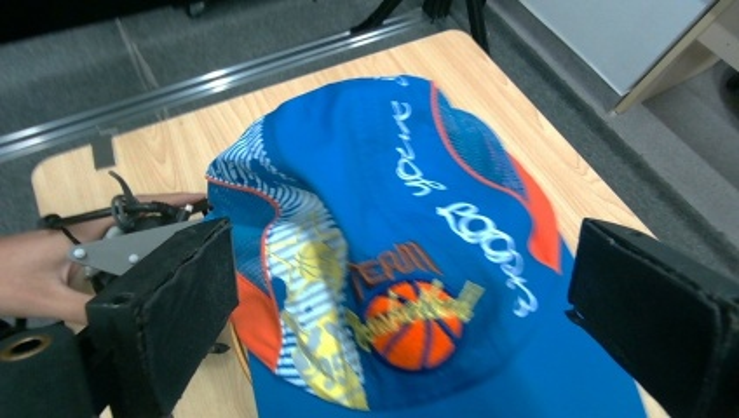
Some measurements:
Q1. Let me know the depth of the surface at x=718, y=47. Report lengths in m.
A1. Depth: 1.103 m.

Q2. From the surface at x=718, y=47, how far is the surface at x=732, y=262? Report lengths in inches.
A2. Approximately 25.9 in.

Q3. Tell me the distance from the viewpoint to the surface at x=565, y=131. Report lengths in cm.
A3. The camera is 137.6 cm from the surface at x=565, y=131.

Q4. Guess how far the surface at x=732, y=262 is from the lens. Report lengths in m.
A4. Depth: 1.189 m.

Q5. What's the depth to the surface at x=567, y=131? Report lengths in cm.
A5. The surface at x=567, y=131 sits about 137.8 cm away.

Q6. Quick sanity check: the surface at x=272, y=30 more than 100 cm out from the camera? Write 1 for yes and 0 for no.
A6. 1

